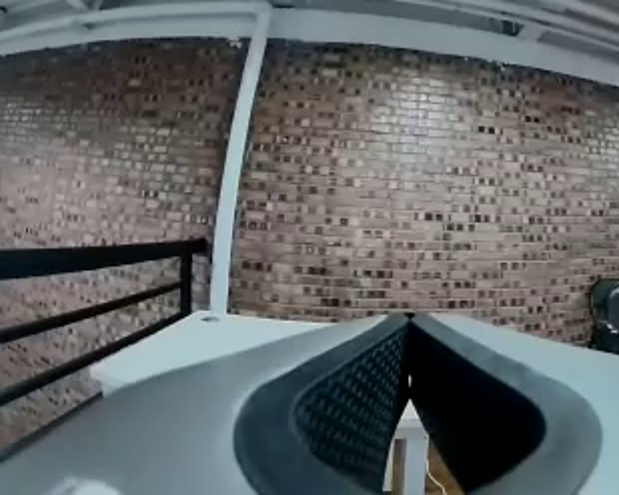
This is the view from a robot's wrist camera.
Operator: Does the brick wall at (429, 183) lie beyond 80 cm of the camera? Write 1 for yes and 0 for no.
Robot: 1
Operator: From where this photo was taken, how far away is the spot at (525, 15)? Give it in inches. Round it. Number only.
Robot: 47
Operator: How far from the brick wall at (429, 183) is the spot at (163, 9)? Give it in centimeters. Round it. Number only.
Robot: 226
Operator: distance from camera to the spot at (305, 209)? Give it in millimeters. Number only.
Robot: 1872
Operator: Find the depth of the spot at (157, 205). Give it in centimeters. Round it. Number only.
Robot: 204
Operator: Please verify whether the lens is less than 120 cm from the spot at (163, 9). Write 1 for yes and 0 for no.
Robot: 0
